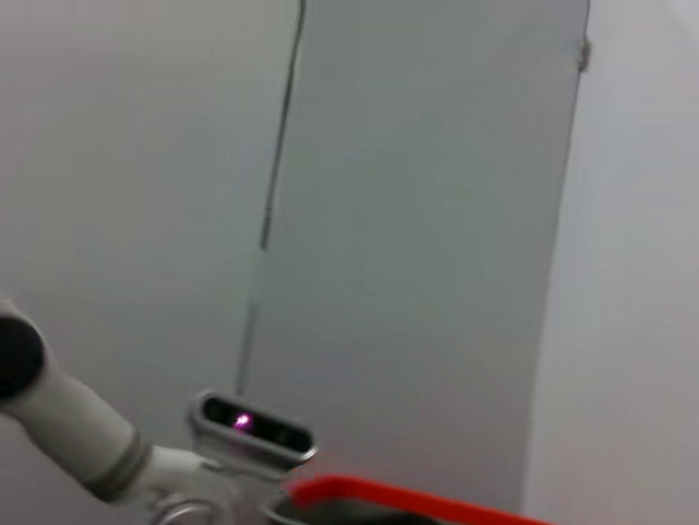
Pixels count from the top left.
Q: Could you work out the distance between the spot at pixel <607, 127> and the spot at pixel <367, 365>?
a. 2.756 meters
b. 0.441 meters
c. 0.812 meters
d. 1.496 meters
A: b.
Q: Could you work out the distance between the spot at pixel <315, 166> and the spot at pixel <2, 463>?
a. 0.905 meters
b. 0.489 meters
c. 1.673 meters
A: b.
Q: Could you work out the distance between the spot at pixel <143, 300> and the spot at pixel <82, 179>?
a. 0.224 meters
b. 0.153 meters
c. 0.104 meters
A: b.
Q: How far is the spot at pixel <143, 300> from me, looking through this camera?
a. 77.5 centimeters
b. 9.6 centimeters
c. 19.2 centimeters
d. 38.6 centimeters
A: a.
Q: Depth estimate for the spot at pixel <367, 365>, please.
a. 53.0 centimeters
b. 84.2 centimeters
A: b.
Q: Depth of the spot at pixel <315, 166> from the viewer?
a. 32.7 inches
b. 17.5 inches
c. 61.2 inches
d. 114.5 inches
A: a.
